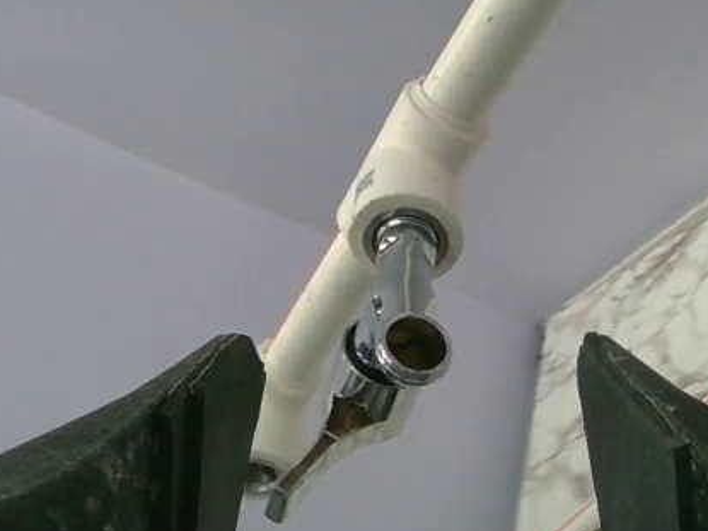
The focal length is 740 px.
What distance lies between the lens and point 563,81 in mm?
685

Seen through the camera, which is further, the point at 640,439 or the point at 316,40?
the point at 316,40

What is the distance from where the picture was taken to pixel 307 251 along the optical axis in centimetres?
98.7

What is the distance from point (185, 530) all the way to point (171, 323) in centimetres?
79.6

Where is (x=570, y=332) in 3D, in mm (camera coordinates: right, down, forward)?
(277, 85, 920)

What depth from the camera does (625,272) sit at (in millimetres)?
851

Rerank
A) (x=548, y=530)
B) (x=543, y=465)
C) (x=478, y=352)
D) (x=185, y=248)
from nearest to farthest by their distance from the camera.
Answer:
1. (x=548, y=530)
2. (x=543, y=465)
3. (x=185, y=248)
4. (x=478, y=352)

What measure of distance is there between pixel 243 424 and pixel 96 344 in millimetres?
753

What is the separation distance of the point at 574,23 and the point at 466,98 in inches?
17.77

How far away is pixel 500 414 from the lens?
97.9cm

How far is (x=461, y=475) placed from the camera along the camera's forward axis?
924mm

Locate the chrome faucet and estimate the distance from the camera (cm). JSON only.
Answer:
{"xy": [394, 340], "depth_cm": 19.8}

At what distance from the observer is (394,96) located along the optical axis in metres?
0.76

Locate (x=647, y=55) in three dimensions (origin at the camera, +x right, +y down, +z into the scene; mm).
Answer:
(263, -188, 634)

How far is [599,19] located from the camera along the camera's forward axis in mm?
619

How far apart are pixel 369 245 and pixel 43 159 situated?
2.547ft

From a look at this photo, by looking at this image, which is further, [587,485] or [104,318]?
[104,318]

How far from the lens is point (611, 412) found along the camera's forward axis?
0.11 metres
